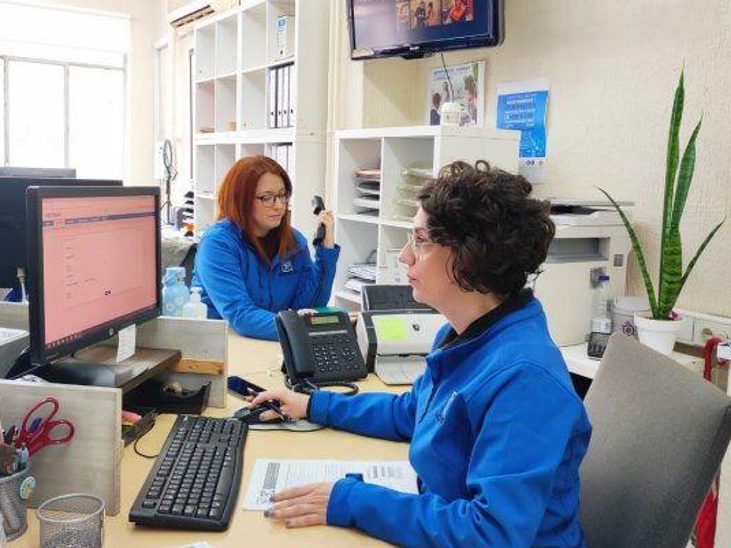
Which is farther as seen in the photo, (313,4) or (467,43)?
(313,4)

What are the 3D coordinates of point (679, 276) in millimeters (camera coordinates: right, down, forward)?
(888, 7, 1974)

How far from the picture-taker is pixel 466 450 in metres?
1.13

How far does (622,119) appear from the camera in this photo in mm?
2507

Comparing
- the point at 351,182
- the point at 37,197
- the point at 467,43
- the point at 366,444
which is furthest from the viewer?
the point at 351,182

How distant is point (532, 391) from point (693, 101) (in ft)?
5.45

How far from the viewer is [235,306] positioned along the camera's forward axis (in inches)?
93.7

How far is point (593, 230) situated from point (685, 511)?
4.40 feet

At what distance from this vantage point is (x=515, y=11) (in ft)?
9.50

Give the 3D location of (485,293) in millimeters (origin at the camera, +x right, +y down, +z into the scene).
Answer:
(207, 32, 1203)

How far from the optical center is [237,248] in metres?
2.56

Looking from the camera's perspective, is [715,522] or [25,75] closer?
[715,522]

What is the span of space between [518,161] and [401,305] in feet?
3.55

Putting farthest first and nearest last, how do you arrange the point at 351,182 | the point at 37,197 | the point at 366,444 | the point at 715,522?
the point at 351,182
the point at 715,522
the point at 366,444
the point at 37,197

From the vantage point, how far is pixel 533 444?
1004mm

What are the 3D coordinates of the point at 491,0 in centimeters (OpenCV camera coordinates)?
(48, -105, 264)

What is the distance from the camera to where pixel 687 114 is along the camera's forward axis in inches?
89.9

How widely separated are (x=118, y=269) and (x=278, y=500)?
619 millimetres

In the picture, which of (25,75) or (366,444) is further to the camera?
(25,75)

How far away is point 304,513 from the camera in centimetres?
113

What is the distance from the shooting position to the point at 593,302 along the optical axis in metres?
2.33

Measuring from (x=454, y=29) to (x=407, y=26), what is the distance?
0.90 feet

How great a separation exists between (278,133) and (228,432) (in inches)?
107
